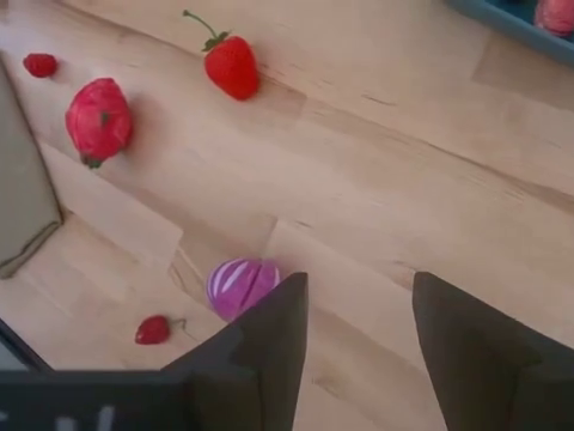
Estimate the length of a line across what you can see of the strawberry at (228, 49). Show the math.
Physical size ≈ 3.2 cm
Edges: (205, 58), (246, 43)
Apparent size = √((246 − 205)² + (58 − 43)²) = 44 px
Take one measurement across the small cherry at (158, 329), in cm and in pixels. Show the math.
Physical size ≈ 2.5 cm
Edges: (138, 329), (170, 329)
Apparent size = 170 − 138 = 32 px
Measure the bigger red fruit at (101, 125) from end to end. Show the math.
Physical size ≈ 5.8 cm
Edges: (82, 88), (116, 152)
Apparent size = √((116 − 82)² + (152 − 88)²) = 72 px
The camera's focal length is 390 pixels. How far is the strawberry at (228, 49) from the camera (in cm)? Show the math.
Distance from the camera = focal length × physical size ÷ apparent size = 390 × 3.2 ÷ 44 = 28.4 cm
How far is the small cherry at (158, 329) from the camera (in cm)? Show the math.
Distance from the camera = focal length × physical size ÷ apparent size = 390 × 2.5 ÷ 32 = 30.5 cm
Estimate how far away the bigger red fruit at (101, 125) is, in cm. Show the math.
Distance from the camera = focal length × physical size ÷ apparent size = 390 × 5.8 ÷ 72 = 31.4 cm
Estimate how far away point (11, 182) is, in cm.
40.4
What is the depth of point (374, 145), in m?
0.27
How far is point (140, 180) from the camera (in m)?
0.35
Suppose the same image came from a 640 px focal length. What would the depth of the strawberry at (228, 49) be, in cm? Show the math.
Distance from the camera = focal length × physical size ÷ apparent size = 640 × 3.2 ÷ 44 = 46.5 cm
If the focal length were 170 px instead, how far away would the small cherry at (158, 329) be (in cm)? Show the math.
Distance from the camera = focal length × physical size ÷ apparent size = 170 × 2.5 ÷ 32 = 13.3 cm
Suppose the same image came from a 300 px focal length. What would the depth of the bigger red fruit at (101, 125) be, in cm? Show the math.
Distance from the camera = focal length × physical size ÷ apparent size = 300 × 5.8 ÷ 72 = 24.2 cm
